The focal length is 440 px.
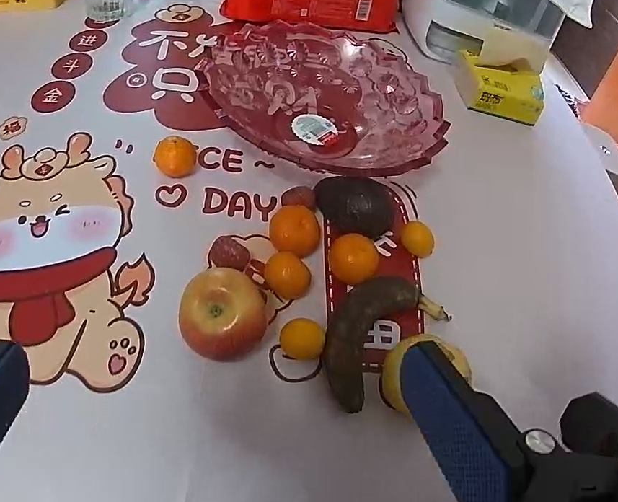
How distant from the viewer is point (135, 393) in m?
0.301

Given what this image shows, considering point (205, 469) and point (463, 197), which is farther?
point (463, 197)

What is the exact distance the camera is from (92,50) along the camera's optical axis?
50.7 centimetres

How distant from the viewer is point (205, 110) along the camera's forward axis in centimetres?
48.2

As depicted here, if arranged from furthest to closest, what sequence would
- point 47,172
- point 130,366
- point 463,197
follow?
point 463,197 > point 47,172 > point 130,366

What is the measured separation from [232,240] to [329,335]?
0.114 meters

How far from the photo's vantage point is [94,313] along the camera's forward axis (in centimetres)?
32.5

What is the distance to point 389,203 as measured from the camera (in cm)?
40.3

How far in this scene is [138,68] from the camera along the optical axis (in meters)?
0.503

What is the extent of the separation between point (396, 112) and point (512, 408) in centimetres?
34.9

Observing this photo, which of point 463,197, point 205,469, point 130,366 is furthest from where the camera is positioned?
point 463,197

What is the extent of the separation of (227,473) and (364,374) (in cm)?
13.5

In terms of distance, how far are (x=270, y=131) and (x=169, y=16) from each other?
0.998 ft

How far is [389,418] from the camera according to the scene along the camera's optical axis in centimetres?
34.2

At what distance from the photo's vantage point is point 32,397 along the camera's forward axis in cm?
27.3

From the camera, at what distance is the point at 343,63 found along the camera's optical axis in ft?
1.765

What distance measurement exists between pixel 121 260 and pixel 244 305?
5.11 inches

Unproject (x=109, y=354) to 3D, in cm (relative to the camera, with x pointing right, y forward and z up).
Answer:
(-15.0, 31.1, -8.3)

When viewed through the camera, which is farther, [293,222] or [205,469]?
[293,222]

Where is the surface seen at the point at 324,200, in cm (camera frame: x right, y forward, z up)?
(1.4, 41.0, 4.6)

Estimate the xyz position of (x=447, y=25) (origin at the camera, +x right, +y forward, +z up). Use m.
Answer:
(0.233, 0.608, 0.339)

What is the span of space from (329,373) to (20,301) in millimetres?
258

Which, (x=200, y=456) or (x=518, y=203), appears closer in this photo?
(x=200, y=456)
